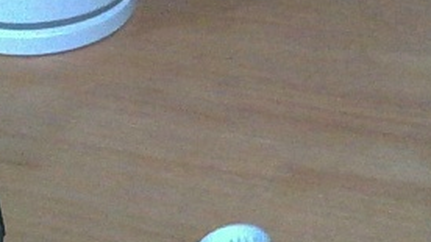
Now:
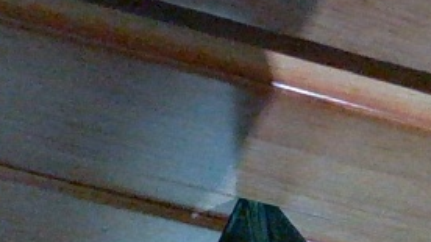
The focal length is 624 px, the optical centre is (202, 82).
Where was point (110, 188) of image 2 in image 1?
out of view
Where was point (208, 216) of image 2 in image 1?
out of view
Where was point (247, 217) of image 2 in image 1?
on the gripper
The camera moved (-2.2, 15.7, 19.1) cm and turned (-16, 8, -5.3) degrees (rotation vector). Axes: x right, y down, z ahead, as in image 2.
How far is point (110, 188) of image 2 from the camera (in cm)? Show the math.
Match in image 1: out of view, so can't triangulate
Depth ≈ 10.3 cm
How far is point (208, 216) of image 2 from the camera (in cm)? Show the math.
Match in image 1: out of view, so can't triangulate
Depth ≈ 10.6 cm
